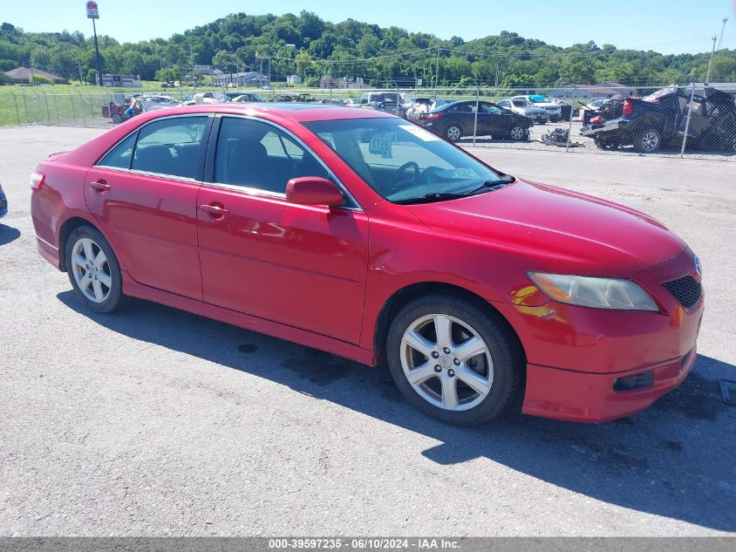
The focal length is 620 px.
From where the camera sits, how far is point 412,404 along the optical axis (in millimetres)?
3521

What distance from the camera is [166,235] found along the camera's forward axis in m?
4.27

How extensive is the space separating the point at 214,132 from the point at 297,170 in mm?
777

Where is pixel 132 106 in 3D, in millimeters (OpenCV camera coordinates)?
(-11514, -8260, 30352)

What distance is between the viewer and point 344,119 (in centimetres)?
422

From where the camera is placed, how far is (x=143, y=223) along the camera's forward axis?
4.37 metres

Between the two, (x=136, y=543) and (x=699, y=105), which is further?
(x=699, y=105)

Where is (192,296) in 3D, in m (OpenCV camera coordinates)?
(-1.22, 0.14, 4.31)

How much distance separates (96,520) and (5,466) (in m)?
0.71

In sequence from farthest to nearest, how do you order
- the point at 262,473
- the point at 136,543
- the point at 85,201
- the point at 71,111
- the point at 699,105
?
1. the point at 71,111
2. the point at 699,105
3. the point at 85,201
4. the point at 262,473
5. the point at 136,543

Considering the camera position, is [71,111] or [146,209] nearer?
[146,209]

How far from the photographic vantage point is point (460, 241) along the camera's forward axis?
10.4ft

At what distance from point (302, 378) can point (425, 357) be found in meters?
0.95

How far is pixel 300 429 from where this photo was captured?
3.35 metres

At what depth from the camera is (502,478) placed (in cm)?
294

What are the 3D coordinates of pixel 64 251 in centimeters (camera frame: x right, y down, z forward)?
(-247, -20, 506)

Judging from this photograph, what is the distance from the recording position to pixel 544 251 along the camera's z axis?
9.90 ft

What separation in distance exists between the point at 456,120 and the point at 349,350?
19.4 meters

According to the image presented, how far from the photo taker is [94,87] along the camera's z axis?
73648mm

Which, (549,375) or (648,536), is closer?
(648,536)

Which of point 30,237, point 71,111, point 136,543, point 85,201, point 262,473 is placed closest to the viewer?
point 136,543

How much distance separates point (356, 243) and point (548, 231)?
1.03m

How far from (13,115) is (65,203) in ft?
145
